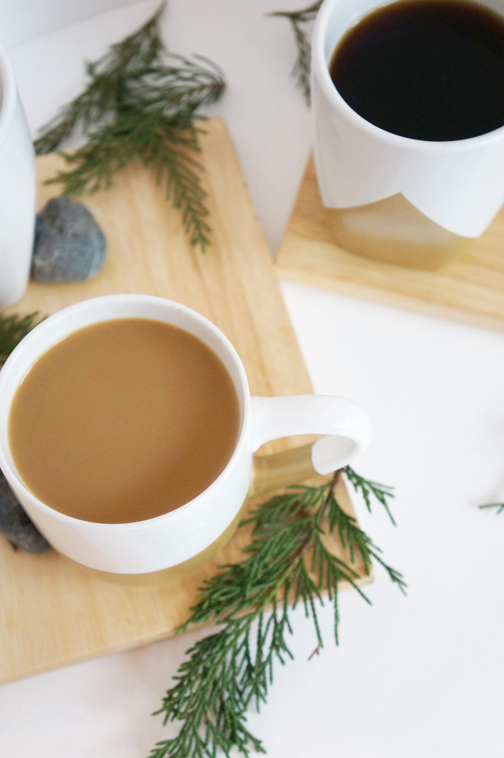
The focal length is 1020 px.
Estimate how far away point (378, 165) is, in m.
0.375
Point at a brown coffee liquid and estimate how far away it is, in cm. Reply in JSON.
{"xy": [124, 420], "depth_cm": 34.2}
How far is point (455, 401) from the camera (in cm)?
44.9
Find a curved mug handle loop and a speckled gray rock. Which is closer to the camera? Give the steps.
Curved mug handle loop: at (305, 422), depth ~ 33.1 cm
Speckled gray rock: at (67, 242), depth ~ 42.2 cm
Comparison: 33.1 < 42.2
Closer: curved mug handle loop
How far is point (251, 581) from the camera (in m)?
0.379
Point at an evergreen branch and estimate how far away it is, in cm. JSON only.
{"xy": [140, 123], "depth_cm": 45.6}
